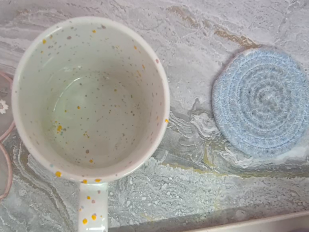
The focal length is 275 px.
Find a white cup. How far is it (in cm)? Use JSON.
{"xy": [89, 100], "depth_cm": 24.2}
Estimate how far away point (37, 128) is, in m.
0.172
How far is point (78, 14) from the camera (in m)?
0.262
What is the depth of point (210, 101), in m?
0.276
